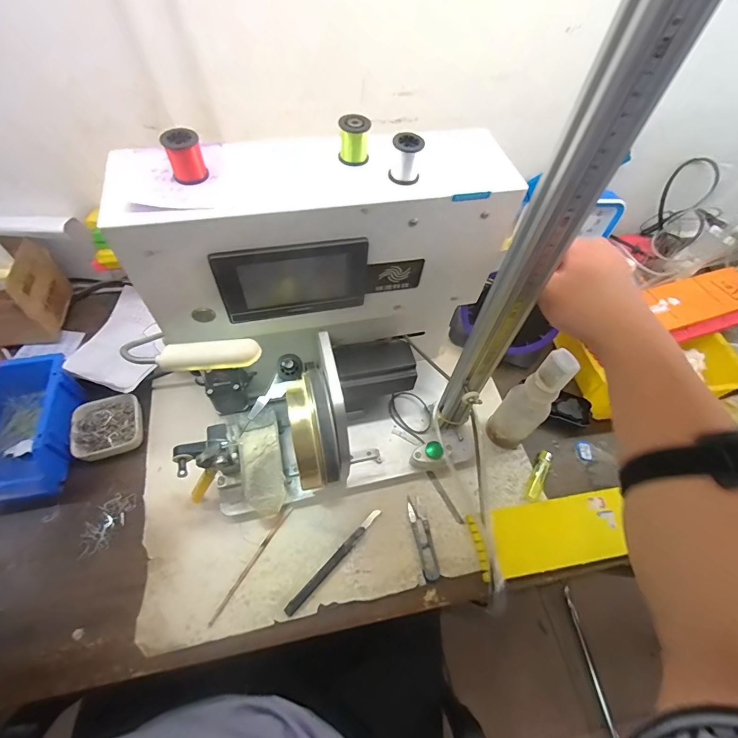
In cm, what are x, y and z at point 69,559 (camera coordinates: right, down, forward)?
(-36.0, 22.8, 46.6)

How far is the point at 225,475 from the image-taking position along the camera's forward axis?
1.646 ft

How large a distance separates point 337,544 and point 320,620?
0.08 metres

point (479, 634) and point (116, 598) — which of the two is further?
point (479, 634)

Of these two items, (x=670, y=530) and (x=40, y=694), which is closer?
(x=670, y=530)

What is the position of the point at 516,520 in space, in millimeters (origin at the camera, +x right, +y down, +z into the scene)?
(198, 204, 522)

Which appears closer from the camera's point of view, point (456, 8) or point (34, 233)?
point (456, 8)

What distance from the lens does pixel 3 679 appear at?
1.322ft

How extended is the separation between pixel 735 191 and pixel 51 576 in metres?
1.34

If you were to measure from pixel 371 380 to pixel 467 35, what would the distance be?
18.96 inches

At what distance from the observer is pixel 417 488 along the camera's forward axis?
542 mm

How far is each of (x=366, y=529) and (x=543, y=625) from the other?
87.4 cm

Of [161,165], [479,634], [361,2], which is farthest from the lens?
[479,634]

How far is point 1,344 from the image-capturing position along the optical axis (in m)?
0.60

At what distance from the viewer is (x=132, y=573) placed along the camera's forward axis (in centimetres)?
46.0

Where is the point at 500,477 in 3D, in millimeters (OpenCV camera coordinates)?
(190, 157, 560)

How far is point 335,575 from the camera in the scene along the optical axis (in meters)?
0.48

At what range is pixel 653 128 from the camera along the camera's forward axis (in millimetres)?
753

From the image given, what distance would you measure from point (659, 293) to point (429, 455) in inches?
19.36

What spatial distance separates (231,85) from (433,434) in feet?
1.77

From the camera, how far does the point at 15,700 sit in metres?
0.40

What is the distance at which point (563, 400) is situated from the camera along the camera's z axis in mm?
607

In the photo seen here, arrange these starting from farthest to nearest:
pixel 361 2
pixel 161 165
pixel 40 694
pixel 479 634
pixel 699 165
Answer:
1. pixel 479 634
2. pixel 699 165
3. pixel 361 2
4. pixel 40 694
5. pixel 161 165
